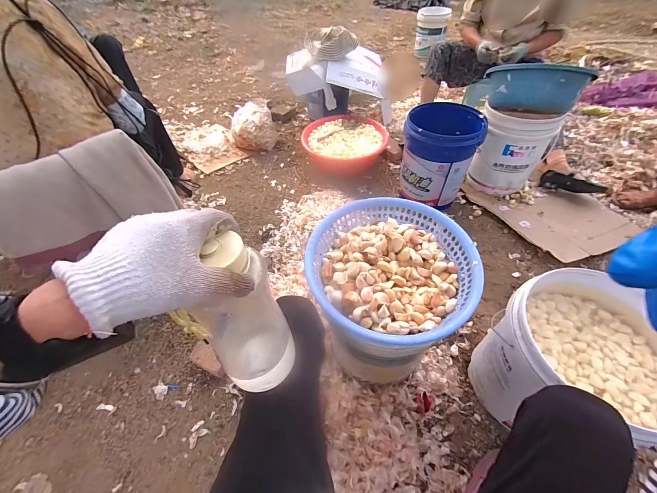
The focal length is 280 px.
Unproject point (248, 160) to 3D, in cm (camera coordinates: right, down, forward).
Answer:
(-45.3, -48.8, 160.0)

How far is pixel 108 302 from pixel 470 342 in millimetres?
962

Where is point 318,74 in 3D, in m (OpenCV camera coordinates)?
(-0.054, -0.923, 1.507)

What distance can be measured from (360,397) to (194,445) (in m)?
0.448

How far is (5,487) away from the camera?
0.672m

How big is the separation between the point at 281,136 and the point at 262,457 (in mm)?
1681

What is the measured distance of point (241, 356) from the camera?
0.412 meters

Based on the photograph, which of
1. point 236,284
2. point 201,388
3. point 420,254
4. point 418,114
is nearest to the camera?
point 236,284

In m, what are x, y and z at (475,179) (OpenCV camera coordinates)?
(0.733, -0.336, 1.407)

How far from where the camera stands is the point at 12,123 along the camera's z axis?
0.603 metres

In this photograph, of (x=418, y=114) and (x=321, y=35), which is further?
(x=321, y=35)

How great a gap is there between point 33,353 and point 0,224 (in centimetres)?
63.4

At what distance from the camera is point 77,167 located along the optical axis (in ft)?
1.934

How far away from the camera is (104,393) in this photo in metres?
0.808

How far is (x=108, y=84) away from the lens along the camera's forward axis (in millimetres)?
737

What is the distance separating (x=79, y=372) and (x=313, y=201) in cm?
103.2

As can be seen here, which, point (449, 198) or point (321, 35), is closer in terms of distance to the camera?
point (449, 198)

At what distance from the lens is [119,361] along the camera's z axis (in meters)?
0.860

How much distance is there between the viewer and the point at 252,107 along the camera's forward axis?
160.2cm

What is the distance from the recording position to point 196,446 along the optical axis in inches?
28.62

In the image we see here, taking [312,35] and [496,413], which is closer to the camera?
[496,413]

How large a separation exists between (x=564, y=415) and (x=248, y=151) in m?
1.646

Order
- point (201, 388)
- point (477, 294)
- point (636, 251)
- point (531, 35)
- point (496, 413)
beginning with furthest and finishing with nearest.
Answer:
point (531, 35), point (201, 388), point (496, 413), point (477, 294), point (636, 251)
